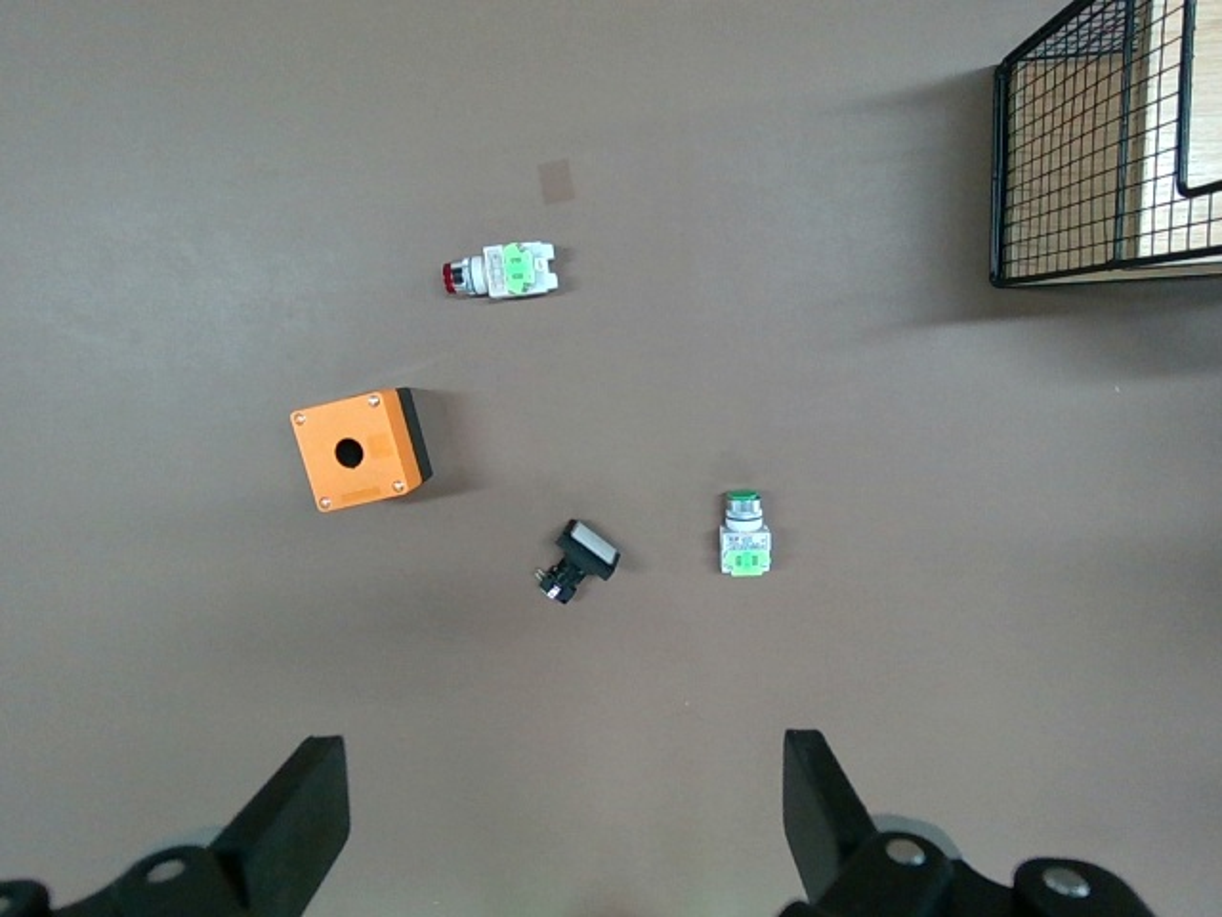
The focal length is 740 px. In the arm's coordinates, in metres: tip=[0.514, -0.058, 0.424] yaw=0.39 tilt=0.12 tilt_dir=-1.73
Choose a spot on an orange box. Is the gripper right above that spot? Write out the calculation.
Orange box: at (363, 444)
Spot straight below the gripper: (638, 442)
Error right in the picture: about -0.195 m
Error up in the picture: about 0.011 m
Picture right, in the arm's axes = (cos(yaw), sin(yaw)) = (cos(0.39), sin(0.39)) = (0.925, 0.380)
Picture up, in the arm's axes = (-sin(yaw), cos(yaw)) = (-0.380, 0.925)
Move = error right * picture right + error up * picture up = -0.195 * (0.925, 0.380) + 0.011 * (-0.380, 0.925) = (-0.185, -0.064) m
New position = tip + move = (0.514, -0.058) + (-0.185, -0.064) = (0.329, -0.122) m
Length of the move = sqrt((-0.185)^2 + (-0.064)^2) = 0.196 m
Lined up (within 0.02 m)? 0.196 >= 0.02, so no
